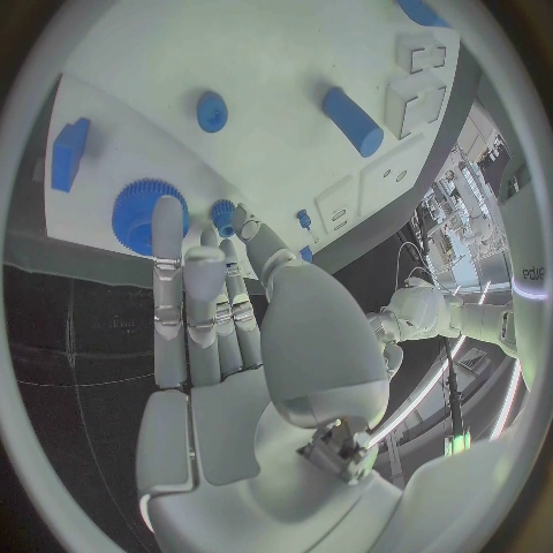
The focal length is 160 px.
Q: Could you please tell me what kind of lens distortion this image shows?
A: Curved, fisheye-style distortion
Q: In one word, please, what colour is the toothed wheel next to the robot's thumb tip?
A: Blue
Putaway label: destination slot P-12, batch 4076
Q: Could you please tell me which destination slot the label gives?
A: Slot P-12
Q: Tell me how far it is between the surface at [410, 241] and the surface at [214, 149].
A: ~895 mm
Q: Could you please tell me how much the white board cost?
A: I'm sorry, but the photo can't show what the board cost.
